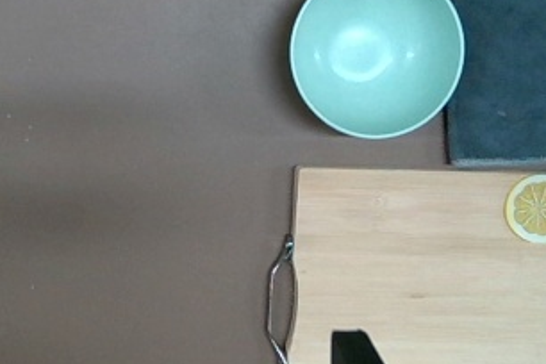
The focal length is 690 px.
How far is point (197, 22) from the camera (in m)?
0.569
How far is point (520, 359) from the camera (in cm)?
58.4
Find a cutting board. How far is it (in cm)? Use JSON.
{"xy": [411, 257], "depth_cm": 57.6}
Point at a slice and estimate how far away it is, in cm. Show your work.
Position in the image: (541, 204)
Endpoints: (540, 175), (540, 241)
Size in pixels = 241 - 175 = 66 px
Real size ~ 5.6 cm
Distance = focal length * real size / size in pixels = 690 * 5.6 / 66 = 58.5 cm
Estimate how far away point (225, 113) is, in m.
0.576
